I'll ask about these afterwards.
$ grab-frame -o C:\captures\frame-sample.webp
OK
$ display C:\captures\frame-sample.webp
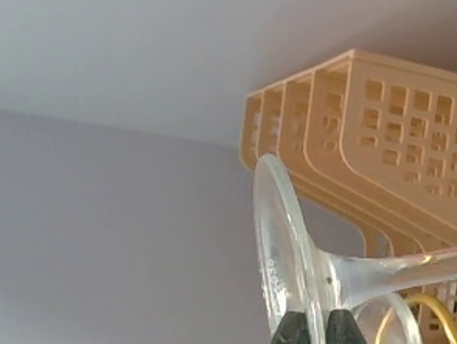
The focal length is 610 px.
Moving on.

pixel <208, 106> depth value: 80 cm.
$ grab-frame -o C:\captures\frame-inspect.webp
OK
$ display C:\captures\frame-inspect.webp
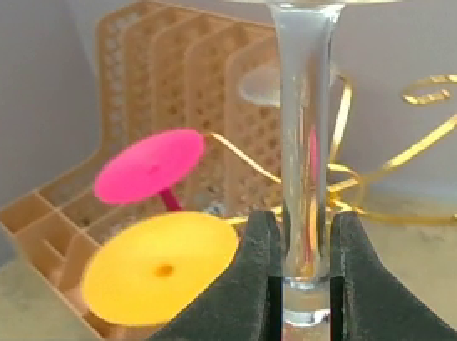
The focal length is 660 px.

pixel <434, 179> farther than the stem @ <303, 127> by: 75 cm.
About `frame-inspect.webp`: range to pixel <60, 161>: 111 cm.
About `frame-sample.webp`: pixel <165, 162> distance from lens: 89 cm.
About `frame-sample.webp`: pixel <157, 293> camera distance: 84 cm.
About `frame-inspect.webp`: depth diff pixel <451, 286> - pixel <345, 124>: -18 cm.
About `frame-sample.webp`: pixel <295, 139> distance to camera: 61 cm.
